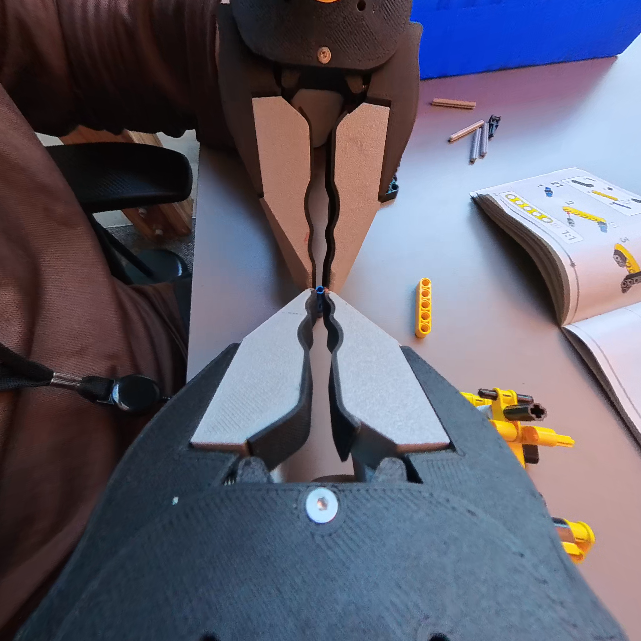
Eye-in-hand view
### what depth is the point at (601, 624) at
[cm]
4.0

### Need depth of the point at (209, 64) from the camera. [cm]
18.3

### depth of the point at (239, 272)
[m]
0.188

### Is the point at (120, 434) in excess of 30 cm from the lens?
no

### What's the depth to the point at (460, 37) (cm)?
24.1

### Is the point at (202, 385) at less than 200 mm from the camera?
yes

